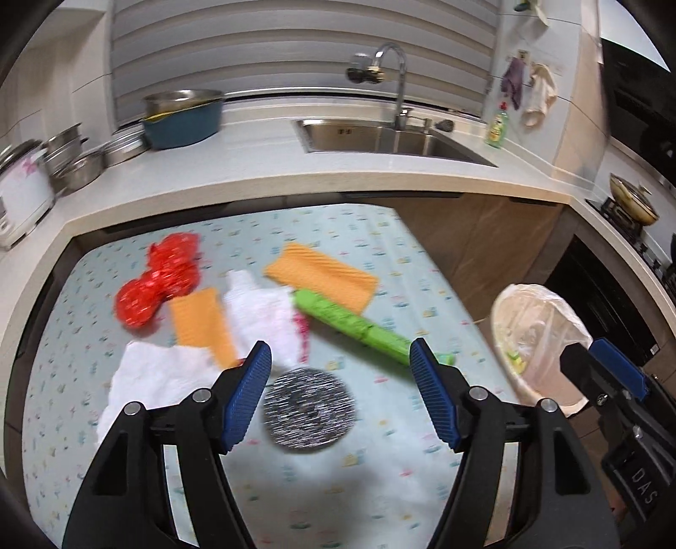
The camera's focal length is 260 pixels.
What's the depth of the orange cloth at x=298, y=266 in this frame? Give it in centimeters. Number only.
33.2
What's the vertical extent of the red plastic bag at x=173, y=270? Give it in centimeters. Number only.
5.0
